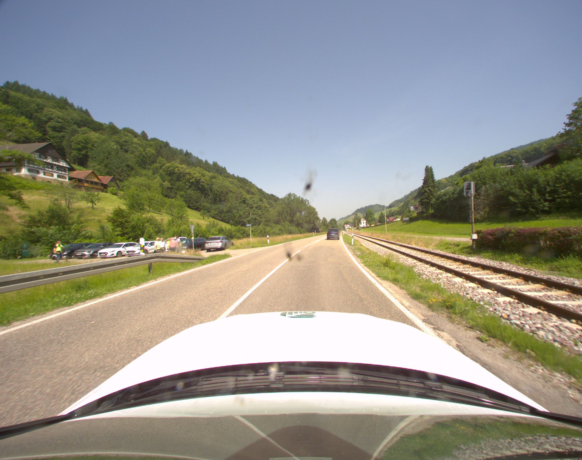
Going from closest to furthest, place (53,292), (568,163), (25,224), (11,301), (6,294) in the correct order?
1. (6,294)
2. (11,301)
3. (53,292)
4. (568,163)
5. (25,224)

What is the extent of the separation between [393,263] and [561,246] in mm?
6161

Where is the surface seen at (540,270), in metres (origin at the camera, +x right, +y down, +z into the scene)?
(8.40, 1.40, 7.45)

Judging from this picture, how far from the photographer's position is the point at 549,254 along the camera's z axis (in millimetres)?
8855

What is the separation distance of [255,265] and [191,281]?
3.43 meters

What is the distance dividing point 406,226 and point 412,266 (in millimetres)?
68405

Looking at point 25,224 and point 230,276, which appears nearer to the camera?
point 230,276

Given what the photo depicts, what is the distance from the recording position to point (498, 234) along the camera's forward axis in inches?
454

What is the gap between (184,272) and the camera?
8.42m

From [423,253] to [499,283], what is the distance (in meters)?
7.71

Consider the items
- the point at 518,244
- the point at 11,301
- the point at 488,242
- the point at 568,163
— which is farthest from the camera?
the point at 568,163

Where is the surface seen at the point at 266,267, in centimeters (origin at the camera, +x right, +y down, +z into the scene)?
(-121, 164, 931)

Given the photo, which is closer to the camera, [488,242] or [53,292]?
[53,292]

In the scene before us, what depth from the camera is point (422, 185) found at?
259ft

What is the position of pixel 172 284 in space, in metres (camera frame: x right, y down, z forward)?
(-3.69, 1.64, 6.54)

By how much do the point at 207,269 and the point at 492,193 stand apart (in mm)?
56694

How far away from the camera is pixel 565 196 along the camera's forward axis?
119ft

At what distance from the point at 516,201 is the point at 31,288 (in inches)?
2266

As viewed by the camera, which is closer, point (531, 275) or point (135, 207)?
point (531, 275)

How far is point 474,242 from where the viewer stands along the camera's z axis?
13087 mm

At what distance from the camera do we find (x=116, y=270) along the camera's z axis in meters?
6.20

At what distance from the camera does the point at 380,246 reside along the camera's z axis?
64.5 feet

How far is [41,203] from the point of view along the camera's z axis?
56.3 meters
